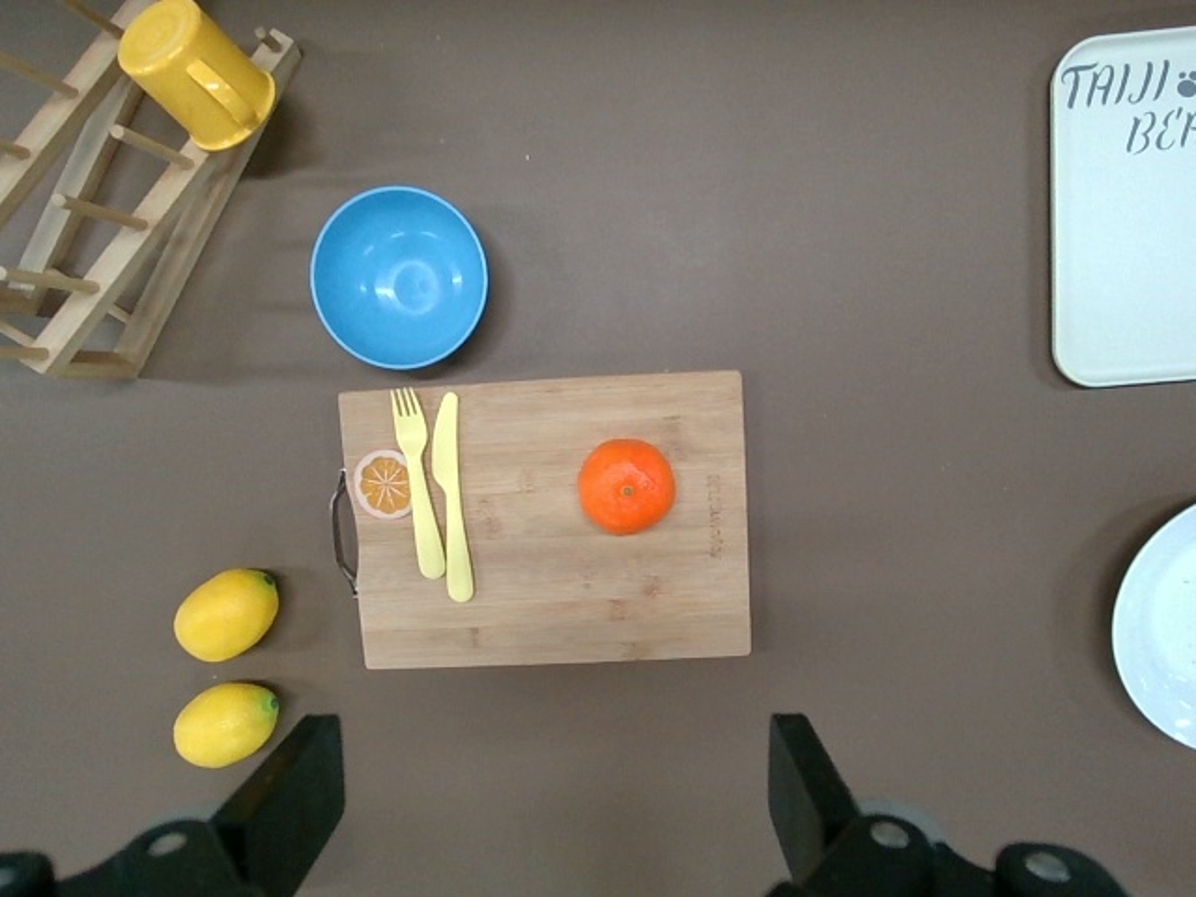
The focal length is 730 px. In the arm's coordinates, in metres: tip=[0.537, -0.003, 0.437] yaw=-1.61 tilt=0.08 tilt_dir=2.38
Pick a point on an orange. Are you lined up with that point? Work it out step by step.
Orange: at (625, 481)
Going straight down, the gripper lands at: (616, 466)
Offset right in the image ≈ 0.006 m
Offset up in the image ≈ -0.011 m
Image right, in the arm's axes = (cos(yaw), sin(yaw)) = (cos(-1.61), sin(-1.61)) = (-0.039, -0.999)
Image up, in the arm's axes = (-sin(yaw), cos(yaw)) = (0.999, -0.039)
Move = offset right × image right + offset up × image up = 0.006 × (-0.039, -0.999) + (-0.011) × (0.999, -0.039) = (-0.011, -0.006) m
Target = tip + move = (0.537, -0.003) + (-0.011, -0.006) = (0.526, -0.009) m
Distance to move = √((-0.011)² + (-0.006)²) = 0.013 m
Lined up (within 0.02 m)? 0.013 < 0.02, so yes
